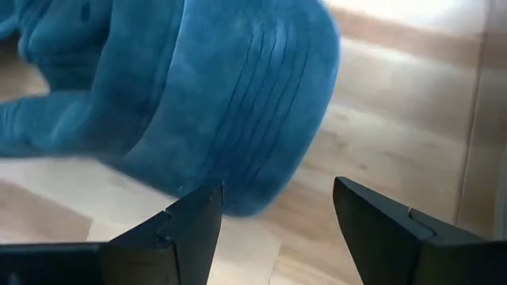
How far does the camera sit from the hat seen at (191, 80)?
11.4 centimeters
Which way and how far, horizontally and vertically, to line the fingers up with the hat seen at (191, 80)?
4.1 centimeters left, 4.2 centimeters up
